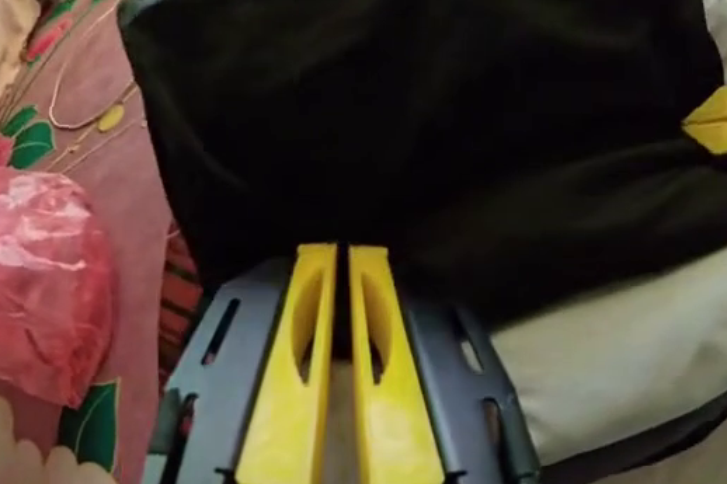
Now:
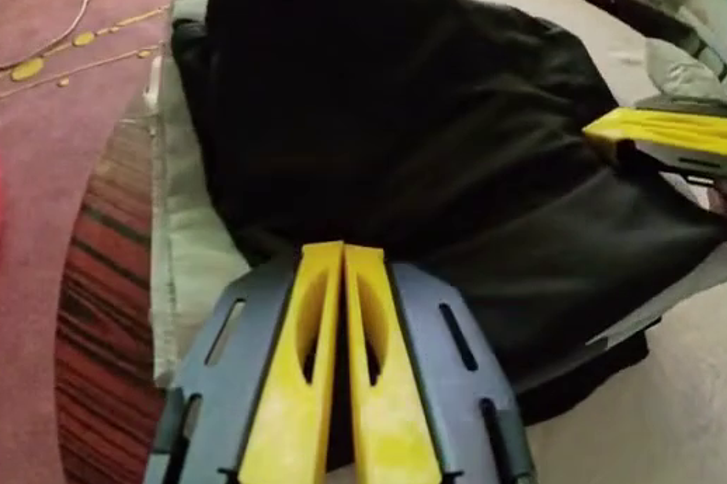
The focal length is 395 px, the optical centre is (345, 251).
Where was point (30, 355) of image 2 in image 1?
[156, 392]
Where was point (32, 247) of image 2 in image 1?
[145, 291]
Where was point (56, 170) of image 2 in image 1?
[154, 212]
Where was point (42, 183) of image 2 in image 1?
[143, 227]
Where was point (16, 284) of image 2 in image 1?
[135, 327]
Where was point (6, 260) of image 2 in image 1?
[124, 306]
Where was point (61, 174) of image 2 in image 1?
[158, 216]
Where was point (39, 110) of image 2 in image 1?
[129, 156]
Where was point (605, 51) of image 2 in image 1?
out of view
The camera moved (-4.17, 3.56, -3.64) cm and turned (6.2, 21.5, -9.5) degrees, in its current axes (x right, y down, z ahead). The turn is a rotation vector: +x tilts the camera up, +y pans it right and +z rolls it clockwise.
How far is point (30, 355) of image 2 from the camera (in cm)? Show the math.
Same point in image 1: (156, 392)
Lens distortion: too large to triangulate
Depth by eye ≈ 26.8 cm
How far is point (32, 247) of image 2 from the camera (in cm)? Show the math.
Same point in image 1: (145, 291)
Lens distortion: too large to triangulate
Depth by eye ≈ 31.4 cm
